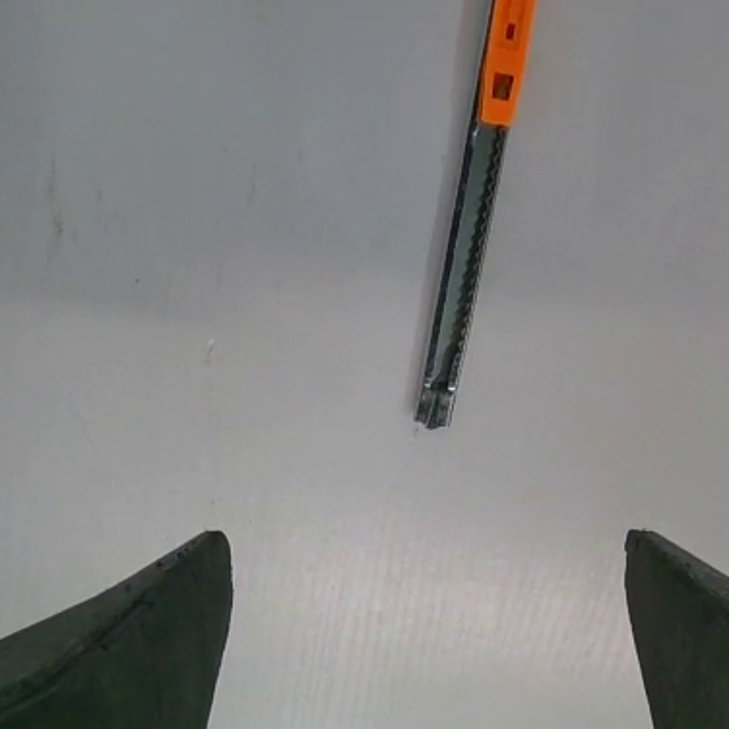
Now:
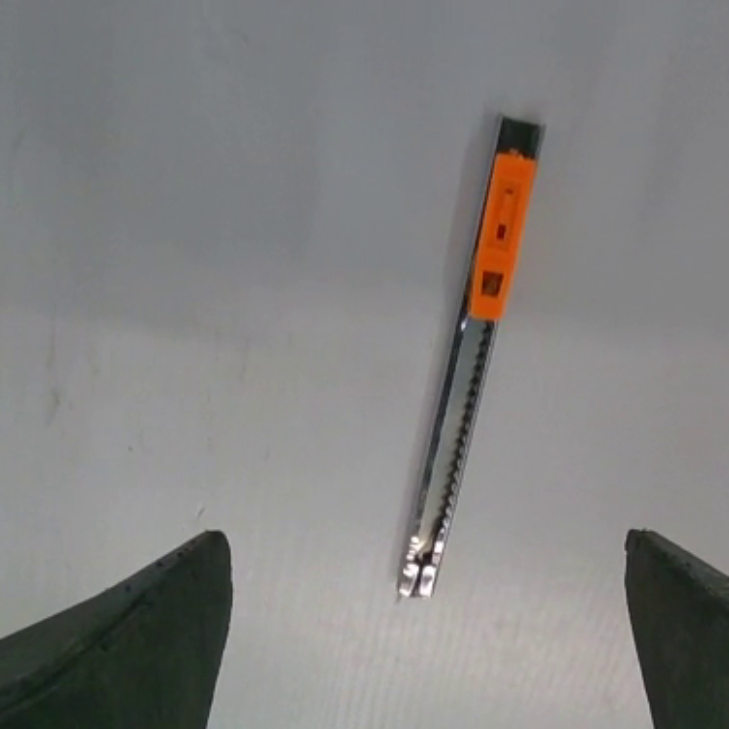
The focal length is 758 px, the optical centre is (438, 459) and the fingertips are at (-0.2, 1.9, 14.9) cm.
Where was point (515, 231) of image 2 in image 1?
[524, 30]
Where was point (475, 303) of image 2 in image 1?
[486, 108]
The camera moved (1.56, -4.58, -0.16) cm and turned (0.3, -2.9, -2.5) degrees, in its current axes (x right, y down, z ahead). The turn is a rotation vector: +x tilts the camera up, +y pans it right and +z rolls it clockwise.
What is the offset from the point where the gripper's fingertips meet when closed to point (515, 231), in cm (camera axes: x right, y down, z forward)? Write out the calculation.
Match in image 1: (524, 30)
Lens distortion: small
Corrected for the turn = (524, 30) rotated by (-0.3, 2.9, 2.5) degrees = (581, 37)
Parallax in y = 37 - 231 = -194 px
Pixels from centre = 37 - 459 = -422 px
Depth = (focal length * move down - pixels from centre * move ahead) / parallax = (758 * (-4.58) - (-422) * (-0.16)) / (-194) = (-3471.64 - 67.52) / (-194) = -3539.16 / (-194) = 18.2 cm
Right of the camera = (x - centre x) * depth / focal length = (515 - 438) * 18.2 / 758 = 1.8 cm
Down from the camera = (y - centre y) * depth / focal length = (231 - 459) * 18.2 / 758 = -5.5 cm
From the fingertips = (right, down, depth) - fingertips = (1.8, -5.5, 18.2) - (-0.2, 1.9, 14.9) = (2.0, -7.4, 3.3) cm
Is that point where the fingertips would close? no
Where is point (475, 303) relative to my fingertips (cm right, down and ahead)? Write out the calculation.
Match in image 1: (486, 108)
Lens distortion: small
Corrected for the turn = (486, 108) rotated by (-0.3, 2.9, 2.5) degrees = (540, 114)
Parallax in y = 114 - 303 = -189 px
Pixels from centre = 114 - 459 = -345 px
Depth = (focal length * move down - pixels from centre * move ahead) / parallax = (758 * (-4.58) - (-345) * (-0.16)) / (-189) = (-3471.64 - 55.2) / (-189) = -3526.84 / (-189) = 18.7 cm
Right of the camera = (x - centre x) * depth / focal length = (475 - 438) * 18.7 / 758 = 0.9 cm
Down from the camera = (y - centre y) * depth / focal length = (303 - 459) * 18.7 / 758 = -3.8 cm
From the fingertips = (right, down, depth) - fingertips = (0.9, -3.8, 18.7) - (-0.2, 1.9, 14.9) = (1.1, -5.7, 3.8) cm
Is that point where the fingertips would close? no
